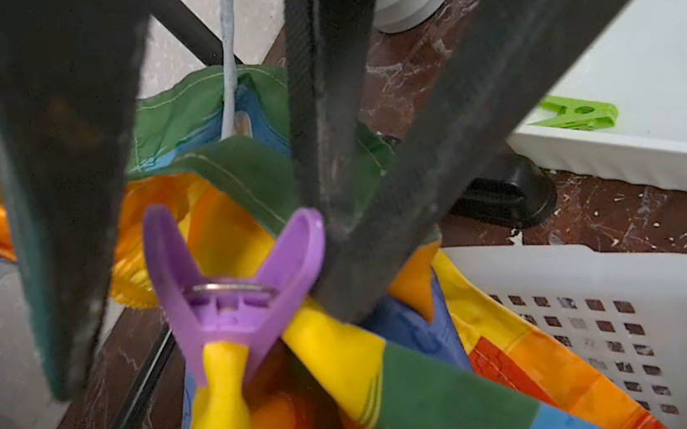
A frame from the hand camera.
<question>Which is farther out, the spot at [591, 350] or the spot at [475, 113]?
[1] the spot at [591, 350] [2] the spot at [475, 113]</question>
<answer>[1]</answer>
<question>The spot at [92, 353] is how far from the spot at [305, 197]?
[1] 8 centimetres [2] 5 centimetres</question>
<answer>[2]</answer>
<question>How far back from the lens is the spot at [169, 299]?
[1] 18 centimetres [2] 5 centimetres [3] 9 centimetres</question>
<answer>[3]</answer>
